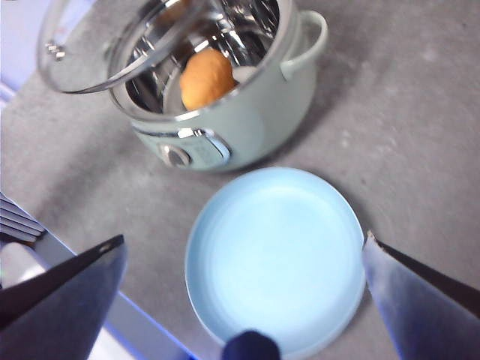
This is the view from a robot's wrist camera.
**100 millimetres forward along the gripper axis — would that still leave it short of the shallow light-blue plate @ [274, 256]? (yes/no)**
yes

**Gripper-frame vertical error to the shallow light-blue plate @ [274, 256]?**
down by 146 millimetres

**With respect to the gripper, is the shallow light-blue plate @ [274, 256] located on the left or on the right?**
right

